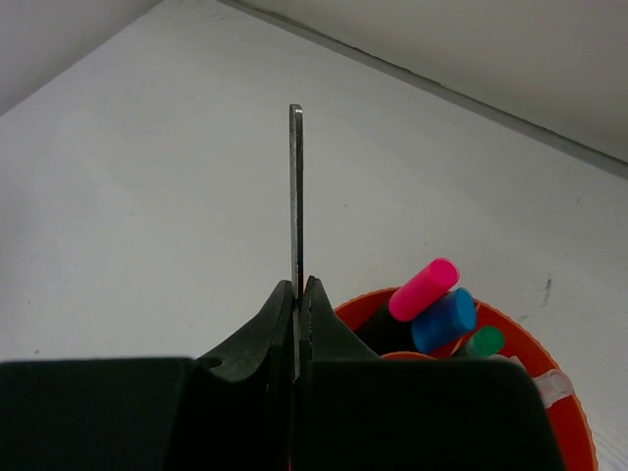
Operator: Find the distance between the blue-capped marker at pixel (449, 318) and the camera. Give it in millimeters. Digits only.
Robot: 191
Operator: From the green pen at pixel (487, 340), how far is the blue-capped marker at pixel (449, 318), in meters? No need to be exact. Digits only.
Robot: 0.06
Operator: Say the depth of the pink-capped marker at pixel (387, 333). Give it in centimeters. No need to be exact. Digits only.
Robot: 21
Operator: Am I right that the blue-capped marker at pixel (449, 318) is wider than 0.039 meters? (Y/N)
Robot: N
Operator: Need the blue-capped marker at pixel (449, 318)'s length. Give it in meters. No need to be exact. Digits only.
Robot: 0.04
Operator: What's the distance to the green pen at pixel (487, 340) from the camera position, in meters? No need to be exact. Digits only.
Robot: 0.13
